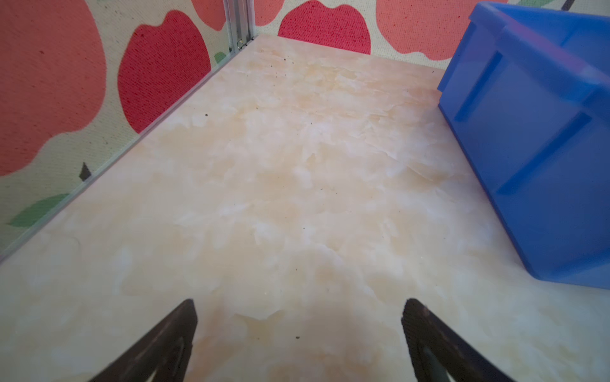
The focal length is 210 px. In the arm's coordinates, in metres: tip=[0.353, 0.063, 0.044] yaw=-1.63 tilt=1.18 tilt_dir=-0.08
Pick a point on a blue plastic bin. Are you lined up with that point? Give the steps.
Blue plastic bin: pixel (524, 105)
Spot straight below the gripper: (295, 326)
Gap right in the image ≈ 0.165 m
Gap up in the image ≈ 0.120 m
Image right, in the arm's axes = (cos(yaw), sin(yaw)) = (cos(-1.63), sin(-1.63)) = (-0.059, -0.998)
Image up, in the arm's axes = (-sin(yaw), cos(yaw)) = (0.998, -0.059)
Move = gap right × image right + gap up × image up = 0.165 × (-0.059, -0.998) + 0.120 × (0.998, -0.059) = (0.110, -0.172) m
Goal = tip + move = (0.353, 0.063) + (0.110, -0.172) = (0.463, -0.109) m
Length of the move = √(0.110² + (-0.172)²) = 0.204 m
Lined up (within 0.02 m)? 0.204 ≥ 0.02, so no
